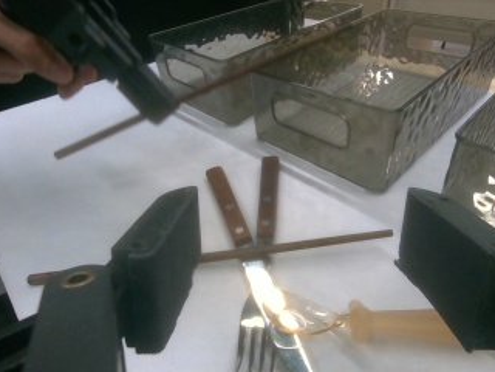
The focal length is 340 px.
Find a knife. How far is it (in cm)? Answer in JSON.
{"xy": [260, 281], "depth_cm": 22.0}
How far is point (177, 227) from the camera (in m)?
0.080
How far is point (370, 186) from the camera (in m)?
0.278
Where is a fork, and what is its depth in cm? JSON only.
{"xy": [256, 346], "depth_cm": 18.6}
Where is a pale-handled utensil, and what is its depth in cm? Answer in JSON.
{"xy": [296, 313], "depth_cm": 20.2}
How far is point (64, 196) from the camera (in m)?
0.308
